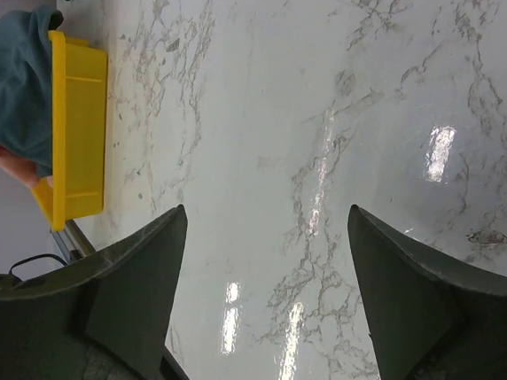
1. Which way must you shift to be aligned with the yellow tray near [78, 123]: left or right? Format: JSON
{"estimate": "left"}
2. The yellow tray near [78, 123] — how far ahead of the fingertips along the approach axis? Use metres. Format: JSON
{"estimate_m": 0.238}
